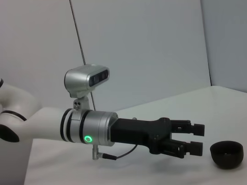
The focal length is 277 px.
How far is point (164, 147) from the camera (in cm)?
41.1
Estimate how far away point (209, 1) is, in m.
0.849
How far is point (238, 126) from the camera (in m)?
0.588
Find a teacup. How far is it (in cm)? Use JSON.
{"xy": [226, 154], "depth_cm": 42.8}
